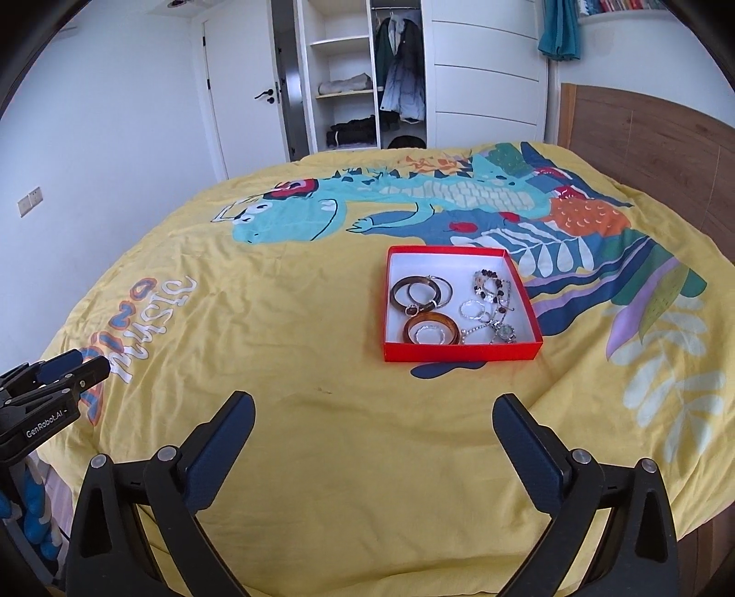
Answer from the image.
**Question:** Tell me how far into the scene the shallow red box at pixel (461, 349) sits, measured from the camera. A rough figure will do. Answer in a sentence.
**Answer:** The camera's distance to the shallow red box at pixel (461, 349) comes out to 32 cm.

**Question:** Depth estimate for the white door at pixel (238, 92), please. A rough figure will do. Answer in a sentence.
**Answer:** The depth of the white door at pixel (238, 92) is 146 cm.

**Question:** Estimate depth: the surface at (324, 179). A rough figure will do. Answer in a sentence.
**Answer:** Judging by eye, the surface at (324, 179) is 90 cm from the camera.

